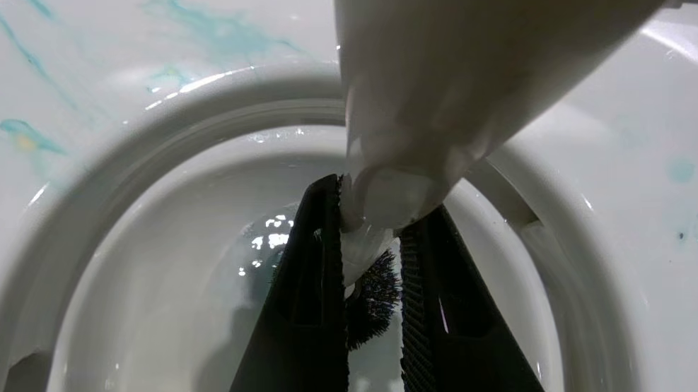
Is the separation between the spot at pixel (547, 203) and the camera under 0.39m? yes
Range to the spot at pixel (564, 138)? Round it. 0.21m
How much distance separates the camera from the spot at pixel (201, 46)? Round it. 0.20m
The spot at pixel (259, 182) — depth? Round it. 0.28m
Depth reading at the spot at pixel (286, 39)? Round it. 0.20m
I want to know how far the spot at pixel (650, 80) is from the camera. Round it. 0.22m
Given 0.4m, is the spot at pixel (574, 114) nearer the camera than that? yes
